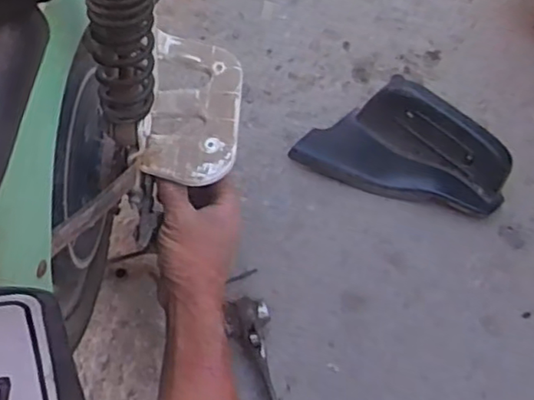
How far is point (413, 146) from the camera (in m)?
0.729
